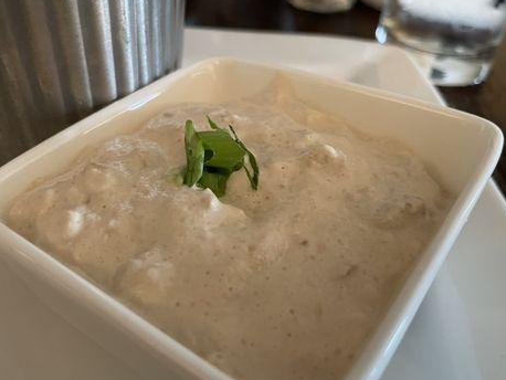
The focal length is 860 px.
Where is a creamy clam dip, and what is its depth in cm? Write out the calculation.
Position in the image: (245, 242)
Opposite edges: (10, 212), (418, 255)
Size in pixels = sqrt((418 - 10)^2 + (255 - 212)^2) = 410 px
True size: about 9.1 cm
Distance from the camera = focal length * true size / size in pixels = 860 * 9.1 / 410 = 19.1 cm
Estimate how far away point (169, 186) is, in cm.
20.3
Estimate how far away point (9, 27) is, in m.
0.21
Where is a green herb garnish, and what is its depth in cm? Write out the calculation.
Position in the image: (215, 158)
Opposite edges: (185, 140), (257, 180)
Size in pixels = sqrt((257 - 185)^2 + (180 - 140)^2) = 82 px
True size: about 2.0 cm
Distance from the camera = focal length * true size / size in pixels = 860 * 2.0 / 82 = 21.0 cm
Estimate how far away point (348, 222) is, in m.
0.20
